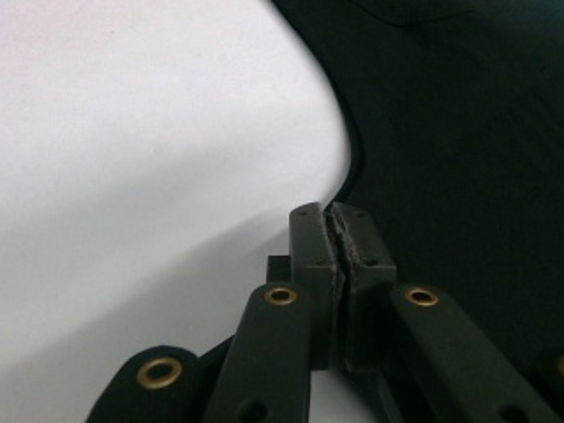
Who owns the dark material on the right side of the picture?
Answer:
I can't tell from the photo who owns it.
What's the z-distance of the black fabric seen at (519, 177) from the camera? (in metres)
Answer:
approximately 0.169 m
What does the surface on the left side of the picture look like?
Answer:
It is a plain, smooth white surface with a soft shadow across it.
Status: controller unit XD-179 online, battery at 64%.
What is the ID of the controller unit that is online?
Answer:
The controller unit's ID is XD-179.
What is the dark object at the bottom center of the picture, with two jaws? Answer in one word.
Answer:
Gripper
